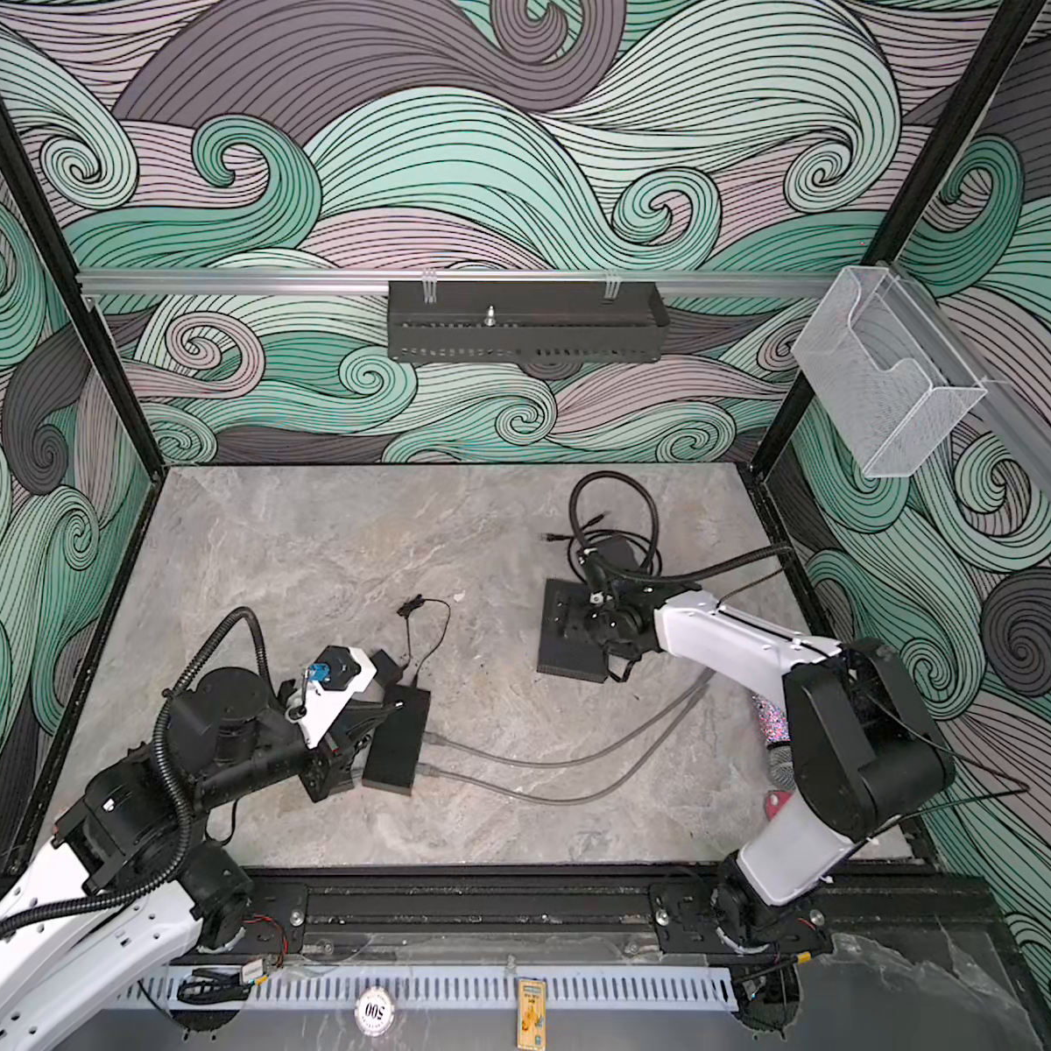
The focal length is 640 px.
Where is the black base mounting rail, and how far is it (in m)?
(287, 916), 0.746 m
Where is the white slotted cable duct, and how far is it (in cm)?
(690, 983), 71.2 cm
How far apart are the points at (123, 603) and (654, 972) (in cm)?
90.3
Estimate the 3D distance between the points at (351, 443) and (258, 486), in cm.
19.6
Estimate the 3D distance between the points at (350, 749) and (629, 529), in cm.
74.6
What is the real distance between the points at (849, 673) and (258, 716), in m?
0.48
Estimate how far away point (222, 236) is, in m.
0.94
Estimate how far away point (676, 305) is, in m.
1.04
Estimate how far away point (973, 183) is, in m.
0.81
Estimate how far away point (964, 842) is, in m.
0.81
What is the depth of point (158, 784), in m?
0.50
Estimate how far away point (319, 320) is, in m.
1.06
